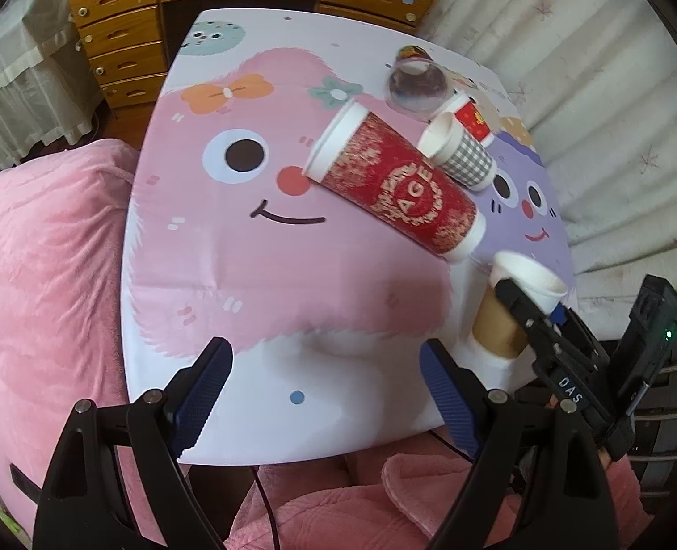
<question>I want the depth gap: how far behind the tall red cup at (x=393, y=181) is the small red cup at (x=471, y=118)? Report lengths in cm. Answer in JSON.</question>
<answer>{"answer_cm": 7.7}</answer>
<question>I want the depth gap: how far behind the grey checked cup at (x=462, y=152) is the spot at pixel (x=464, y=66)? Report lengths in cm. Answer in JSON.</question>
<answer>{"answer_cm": 17.0}</answer>
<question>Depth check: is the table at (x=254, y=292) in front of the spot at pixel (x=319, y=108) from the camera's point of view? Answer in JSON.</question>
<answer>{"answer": true}</answer>
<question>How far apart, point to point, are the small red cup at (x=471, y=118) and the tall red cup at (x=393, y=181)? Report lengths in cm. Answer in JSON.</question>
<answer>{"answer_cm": 20.1}</answer>
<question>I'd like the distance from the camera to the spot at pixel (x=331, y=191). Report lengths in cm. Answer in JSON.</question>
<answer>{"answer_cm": 27.7}</answer>
